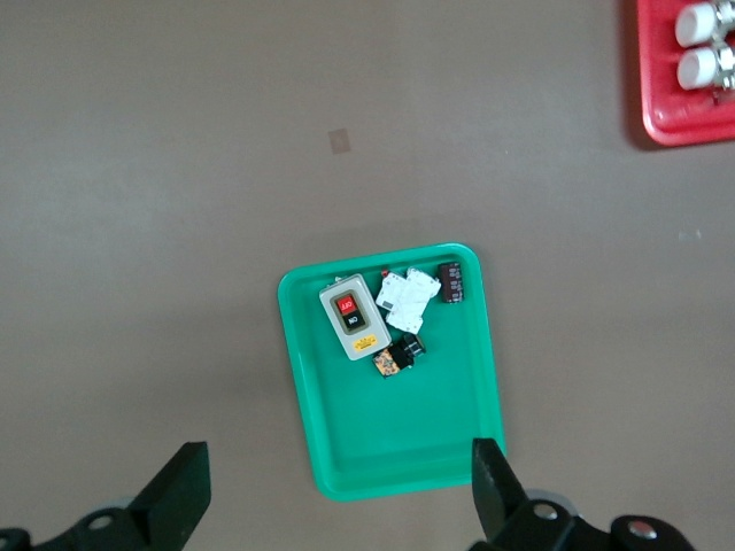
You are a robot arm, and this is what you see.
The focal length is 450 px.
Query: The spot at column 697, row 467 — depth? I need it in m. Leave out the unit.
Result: 0.628
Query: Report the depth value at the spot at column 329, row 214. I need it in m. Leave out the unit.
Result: 0.590
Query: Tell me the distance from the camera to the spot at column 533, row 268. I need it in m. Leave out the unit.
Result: 0.594
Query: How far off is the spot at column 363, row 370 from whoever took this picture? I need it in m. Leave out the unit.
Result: 0.616
